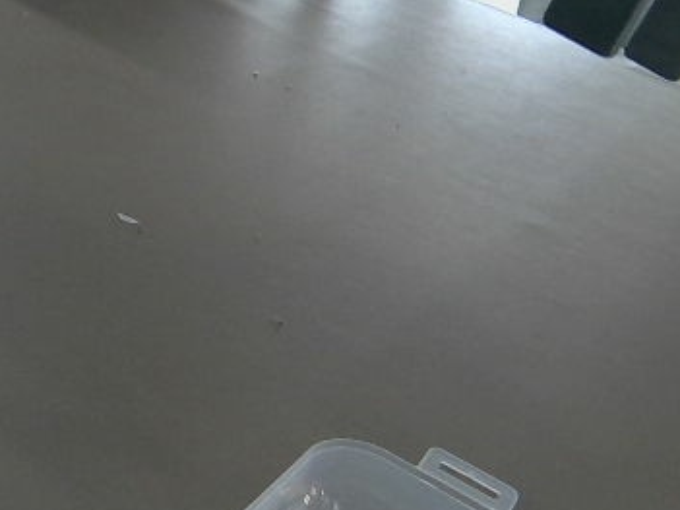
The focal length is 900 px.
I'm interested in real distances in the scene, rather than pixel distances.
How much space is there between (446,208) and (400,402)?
0.216 metres

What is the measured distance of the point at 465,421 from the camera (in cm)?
39.5

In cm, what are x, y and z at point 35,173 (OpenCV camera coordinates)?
(-16.5, -4.4, 48.6)

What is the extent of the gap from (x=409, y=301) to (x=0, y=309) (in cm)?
20.5

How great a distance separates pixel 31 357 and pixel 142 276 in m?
0.083

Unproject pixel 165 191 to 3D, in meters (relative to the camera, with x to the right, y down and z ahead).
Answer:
(-0.098, -0.036, 0.507)

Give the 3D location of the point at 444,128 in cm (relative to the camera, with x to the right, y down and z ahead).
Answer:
(8.0, -9.6, 71.3)

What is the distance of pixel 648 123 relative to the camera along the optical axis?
0.866 m

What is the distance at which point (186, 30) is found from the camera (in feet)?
2.488

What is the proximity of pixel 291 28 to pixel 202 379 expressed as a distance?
53.4 centimetres

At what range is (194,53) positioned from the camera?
0.716 m

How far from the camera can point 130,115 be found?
1.912 ft

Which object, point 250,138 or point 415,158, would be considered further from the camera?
point 415,158

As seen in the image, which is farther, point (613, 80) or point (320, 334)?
point (613, 80)

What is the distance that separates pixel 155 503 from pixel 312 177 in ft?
0.998

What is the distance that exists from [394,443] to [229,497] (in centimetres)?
8.2

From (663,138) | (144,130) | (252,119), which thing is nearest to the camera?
(144,130)

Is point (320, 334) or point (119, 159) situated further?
point (119, 159)

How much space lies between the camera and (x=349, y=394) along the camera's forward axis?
0.390 meters

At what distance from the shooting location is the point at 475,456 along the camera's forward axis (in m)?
0.376

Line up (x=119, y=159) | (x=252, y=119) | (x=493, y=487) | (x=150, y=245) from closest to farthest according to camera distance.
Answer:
(x=493, y=487) < (x=150, y=245) < (x=119, y=159) < (x=252, y=119)

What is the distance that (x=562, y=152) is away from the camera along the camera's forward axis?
2.414ft

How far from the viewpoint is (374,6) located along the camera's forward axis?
3.230 ft
